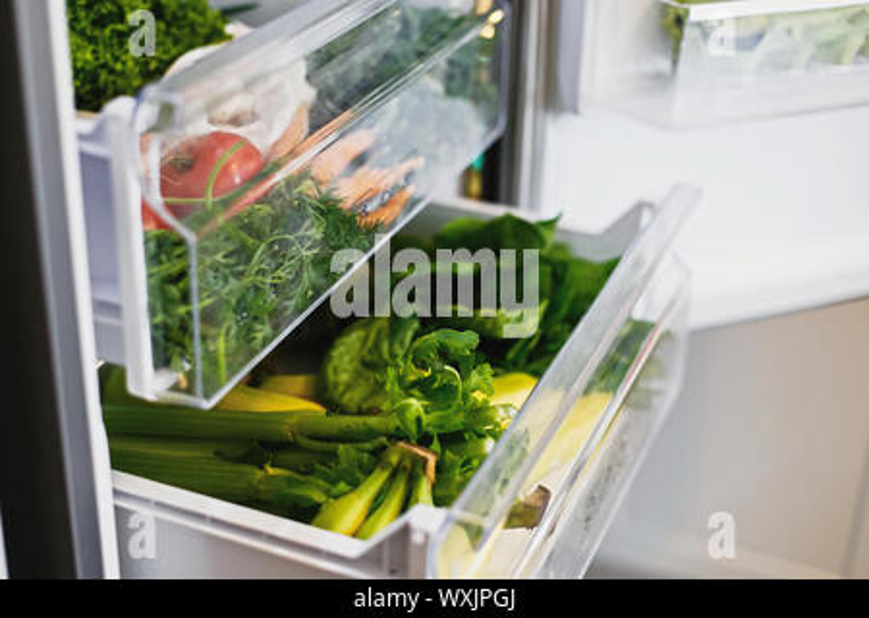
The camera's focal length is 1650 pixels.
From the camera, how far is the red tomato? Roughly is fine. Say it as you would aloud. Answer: one hundred six centimetres
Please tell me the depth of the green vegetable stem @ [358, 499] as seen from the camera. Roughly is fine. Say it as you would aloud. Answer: one hundred nine centimetres
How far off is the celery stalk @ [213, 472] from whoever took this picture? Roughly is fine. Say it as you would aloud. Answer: one hundred thirteen centimetres
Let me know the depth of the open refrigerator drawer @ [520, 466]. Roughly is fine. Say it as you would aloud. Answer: one hundred six centimetres
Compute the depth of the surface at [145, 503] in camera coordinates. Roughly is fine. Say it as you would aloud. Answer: one hundred nine centimetres
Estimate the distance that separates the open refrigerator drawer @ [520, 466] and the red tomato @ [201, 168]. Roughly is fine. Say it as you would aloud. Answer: twenty-eight centimetres
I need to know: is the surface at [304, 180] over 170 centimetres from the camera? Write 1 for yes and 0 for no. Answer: 0
